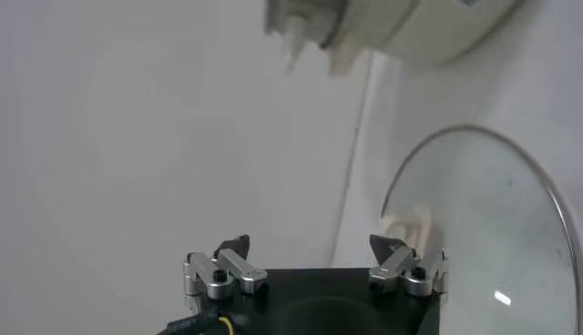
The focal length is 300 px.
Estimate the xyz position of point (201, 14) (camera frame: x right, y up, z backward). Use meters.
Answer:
(-0.183, 0.308, -0.587)

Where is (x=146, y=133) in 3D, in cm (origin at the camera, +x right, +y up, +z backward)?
(-30.3, 7.6, -61.0)

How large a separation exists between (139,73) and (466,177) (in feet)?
1.96

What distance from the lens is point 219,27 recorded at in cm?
59.4

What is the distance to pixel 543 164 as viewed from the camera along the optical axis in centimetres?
21.7

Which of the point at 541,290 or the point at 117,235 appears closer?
the point at 541,290

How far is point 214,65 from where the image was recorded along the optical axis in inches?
23.81

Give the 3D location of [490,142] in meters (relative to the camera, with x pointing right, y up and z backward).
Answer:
(0.178, 0.025, -0.269)

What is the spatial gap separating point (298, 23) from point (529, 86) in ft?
0.69

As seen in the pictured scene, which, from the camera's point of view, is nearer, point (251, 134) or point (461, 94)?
point (461, 94)

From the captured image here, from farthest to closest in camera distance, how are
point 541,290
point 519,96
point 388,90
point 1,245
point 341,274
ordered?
point 1,245, point 388,90, point 519,96, point 541,290, point 341,274

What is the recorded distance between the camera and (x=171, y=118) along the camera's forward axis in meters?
0.61

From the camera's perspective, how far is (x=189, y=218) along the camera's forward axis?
2.114 ft

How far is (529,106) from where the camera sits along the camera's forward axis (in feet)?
0.77

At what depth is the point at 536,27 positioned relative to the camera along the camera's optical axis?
24.1 cm

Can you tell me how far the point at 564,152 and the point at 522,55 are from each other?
0.10 metres

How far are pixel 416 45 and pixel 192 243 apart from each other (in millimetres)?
569

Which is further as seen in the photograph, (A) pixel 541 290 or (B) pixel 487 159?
(B) pixel 487 159

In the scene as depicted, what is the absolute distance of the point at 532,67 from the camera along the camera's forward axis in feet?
0.78

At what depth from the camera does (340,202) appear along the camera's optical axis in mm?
671

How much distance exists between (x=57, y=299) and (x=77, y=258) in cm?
10.6

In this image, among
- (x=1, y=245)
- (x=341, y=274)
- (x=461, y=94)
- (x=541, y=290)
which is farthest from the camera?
(x=1, y=245)

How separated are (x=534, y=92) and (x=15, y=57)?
0.80 metres
